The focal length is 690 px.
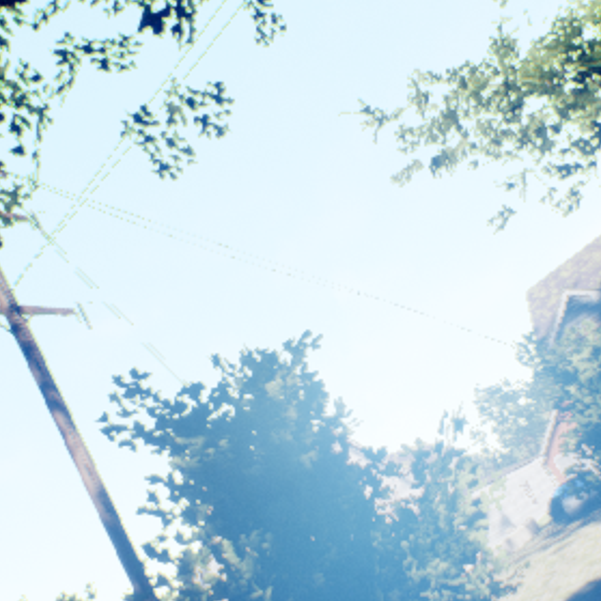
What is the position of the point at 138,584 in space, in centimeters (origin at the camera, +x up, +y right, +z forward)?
(-333, -184, 791)

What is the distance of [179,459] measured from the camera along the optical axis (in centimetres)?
589

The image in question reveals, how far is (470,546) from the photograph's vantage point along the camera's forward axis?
5.74 metres

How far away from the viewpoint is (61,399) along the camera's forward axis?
894 centimetres

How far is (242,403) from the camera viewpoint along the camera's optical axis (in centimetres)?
597

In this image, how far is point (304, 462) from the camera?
597 cm

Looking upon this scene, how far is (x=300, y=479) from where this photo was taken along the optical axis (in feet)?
20.9

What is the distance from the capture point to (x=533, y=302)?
1449 inches

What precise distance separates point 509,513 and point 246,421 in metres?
39.0

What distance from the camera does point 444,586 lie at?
19.5ft

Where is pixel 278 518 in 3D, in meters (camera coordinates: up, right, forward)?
(-1.88, -0.16, 5.76)

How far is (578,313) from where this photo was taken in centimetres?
3052

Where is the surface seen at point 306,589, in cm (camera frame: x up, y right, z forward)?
(-241, 7, 550)
